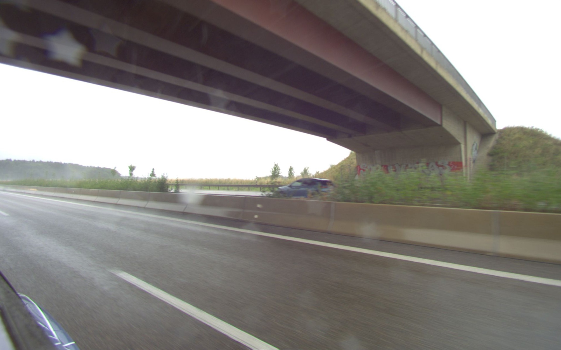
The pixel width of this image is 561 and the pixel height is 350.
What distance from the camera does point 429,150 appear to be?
88.5 ft

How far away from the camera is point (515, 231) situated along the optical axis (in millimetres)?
5304

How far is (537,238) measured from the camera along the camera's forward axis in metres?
5.08

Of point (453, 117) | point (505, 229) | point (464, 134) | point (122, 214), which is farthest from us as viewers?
point (464, 134)

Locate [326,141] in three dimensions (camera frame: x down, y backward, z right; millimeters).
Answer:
(-3041, -27839, 4782)

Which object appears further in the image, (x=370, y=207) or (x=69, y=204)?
(x=69, y=204)

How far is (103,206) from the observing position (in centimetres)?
1660

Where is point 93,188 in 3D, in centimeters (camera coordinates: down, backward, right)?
(101, -2031, -1273)

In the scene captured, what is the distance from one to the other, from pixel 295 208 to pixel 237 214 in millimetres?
2404

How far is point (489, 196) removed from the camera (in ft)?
20.2

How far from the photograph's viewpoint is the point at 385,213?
22.5 feet

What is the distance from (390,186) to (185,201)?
8.27 m

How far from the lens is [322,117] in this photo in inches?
820

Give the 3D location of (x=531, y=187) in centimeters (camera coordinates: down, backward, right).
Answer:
(26, -583, 511)

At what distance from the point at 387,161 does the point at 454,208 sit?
24.6m

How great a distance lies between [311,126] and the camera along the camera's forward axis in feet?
80.2

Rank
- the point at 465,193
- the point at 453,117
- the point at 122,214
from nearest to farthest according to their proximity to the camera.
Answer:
the point at 465,193, the point at 122,214, the point at 453,117

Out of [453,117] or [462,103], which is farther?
[453,117]

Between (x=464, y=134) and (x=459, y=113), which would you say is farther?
(x=464, y=134)

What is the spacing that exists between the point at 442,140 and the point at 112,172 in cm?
7850

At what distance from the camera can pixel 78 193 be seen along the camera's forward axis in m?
22.0

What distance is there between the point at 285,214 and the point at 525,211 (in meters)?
5.56

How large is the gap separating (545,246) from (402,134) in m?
20.3
